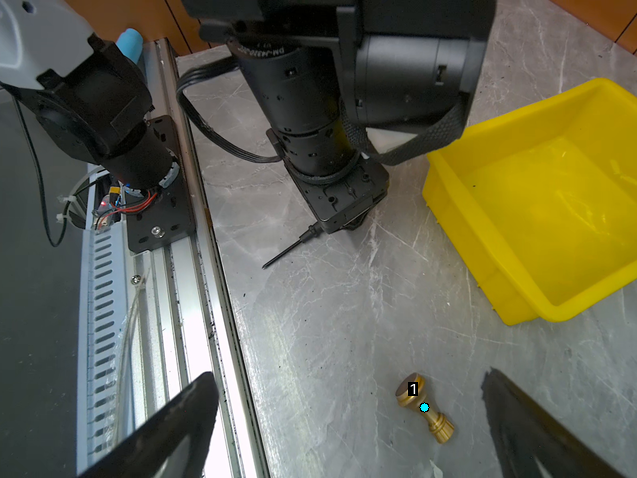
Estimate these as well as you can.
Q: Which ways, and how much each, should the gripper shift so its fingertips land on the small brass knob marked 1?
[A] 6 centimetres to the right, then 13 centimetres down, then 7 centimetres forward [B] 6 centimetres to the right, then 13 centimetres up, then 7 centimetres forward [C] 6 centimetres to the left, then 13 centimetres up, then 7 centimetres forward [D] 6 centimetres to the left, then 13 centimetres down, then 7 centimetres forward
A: [A]
